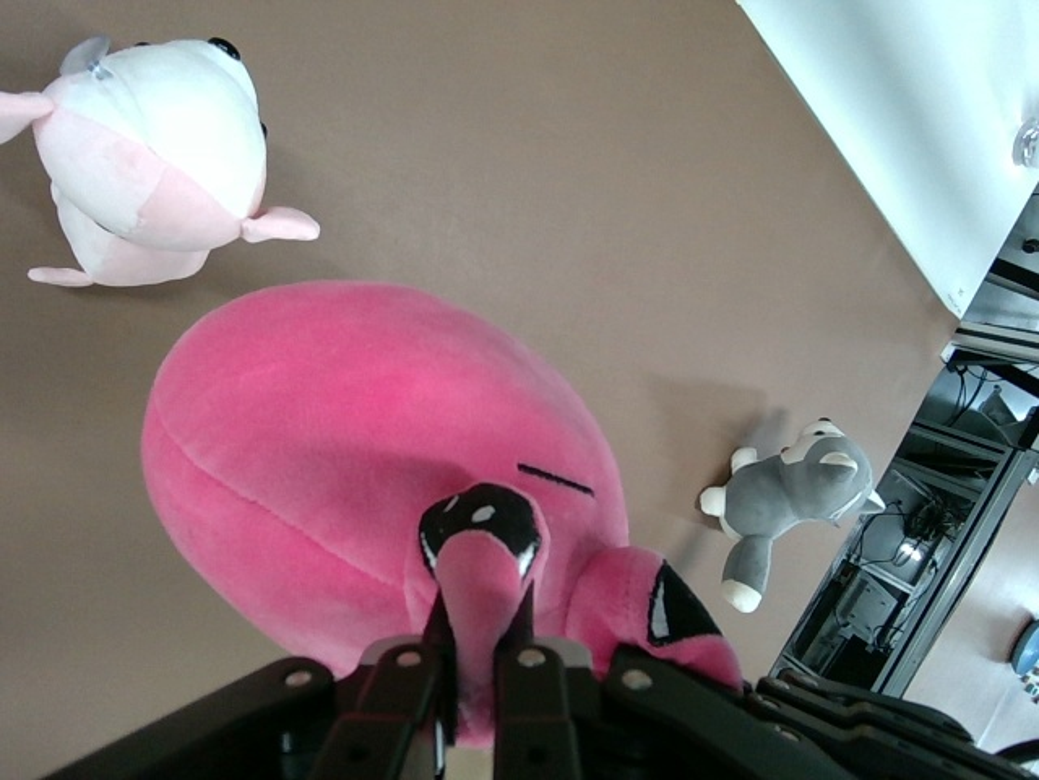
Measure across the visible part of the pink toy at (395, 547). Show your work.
True size ≈ 12.2 cm
Opposite edges: (260, 628), (597, 426)
Size in the image = sqrt((597 - 260)^2 + (628 - 426)^2) = 393 px
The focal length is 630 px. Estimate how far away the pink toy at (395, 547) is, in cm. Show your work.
Depth = focal length * true size / size in the image = 630 * 12.2 / 393 = 19.6 cm
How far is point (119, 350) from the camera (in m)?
0.448
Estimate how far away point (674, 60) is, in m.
0.619
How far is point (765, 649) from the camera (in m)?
1.060
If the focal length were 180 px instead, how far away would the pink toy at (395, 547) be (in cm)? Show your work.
Depth = focal length * true size / size in the image = 180 * 12.2 / 393 = 5.6 cm
